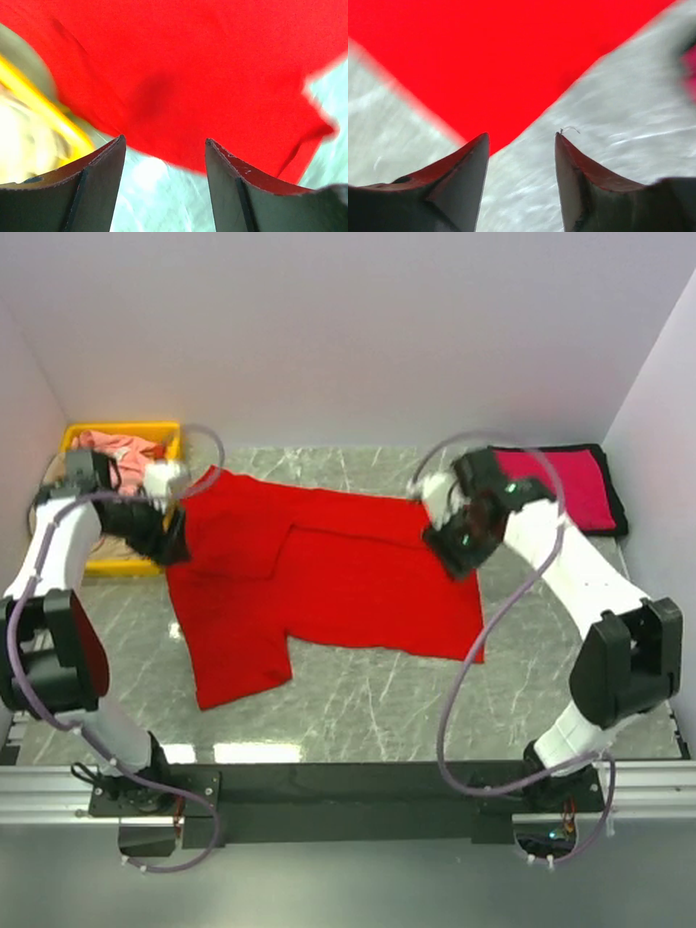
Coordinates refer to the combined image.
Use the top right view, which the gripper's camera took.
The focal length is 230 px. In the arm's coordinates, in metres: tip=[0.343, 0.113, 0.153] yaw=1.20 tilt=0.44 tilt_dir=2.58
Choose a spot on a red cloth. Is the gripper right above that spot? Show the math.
Red cloth: pixel (501, 36)
Where the gripper would land: (515, 76)
Offset right in the picture ≈ -0.014 m
Offset up in the picture ≈ 0.047 m
Picture right, in the arm's axes = (cos(yaw), sin(yaw)) = (cos(1.20), sin(1.20)) = (0.362, 0.932)
Picture up, in the arm's axes = (-sin(yaw), cos(yaw)) = (-0.932, 0.362)
Move = offset right × picture right + offset up × picture up = -0.014 × (0.362, 0.932) + 0.047 × (-0.932, 0.362) = (-0.049, 0.004) m
Goal = tip + move = (0.343, 0.113) + (-0.049, 0.004) = (0.294, 0.117) m
Length of the move = √((-0.049)² + 0.004²) = 0.049 m
Lined up (within 0.02 m)? 0.049 ≥ 0.02, so no
